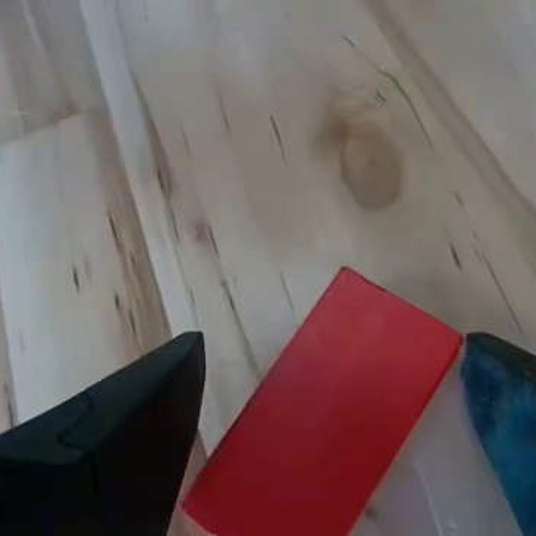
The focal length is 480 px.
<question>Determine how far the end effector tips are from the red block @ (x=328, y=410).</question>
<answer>roughly 16mm</answer>
